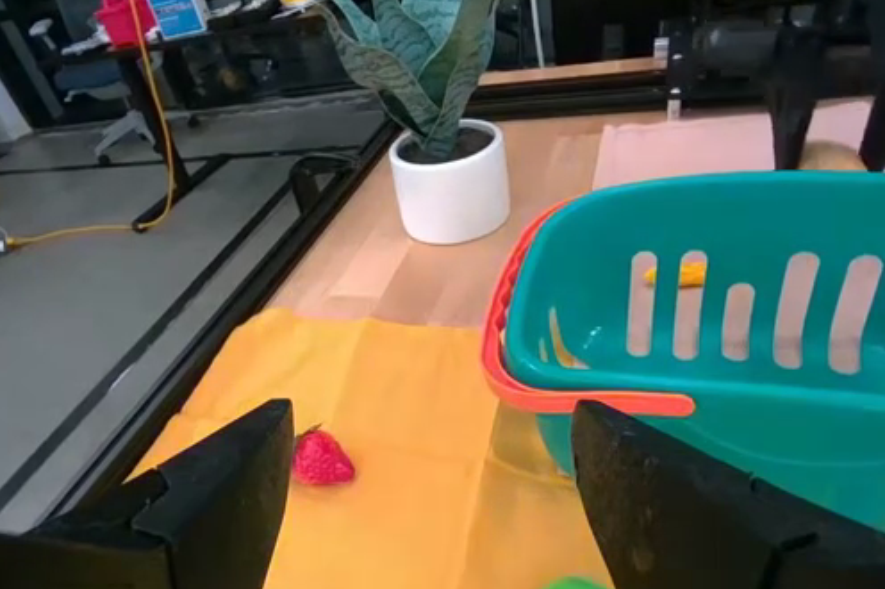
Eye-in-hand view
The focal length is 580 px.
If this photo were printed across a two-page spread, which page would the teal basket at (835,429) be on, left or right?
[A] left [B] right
[B] right
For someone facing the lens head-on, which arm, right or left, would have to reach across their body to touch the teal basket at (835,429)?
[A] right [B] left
[A] right
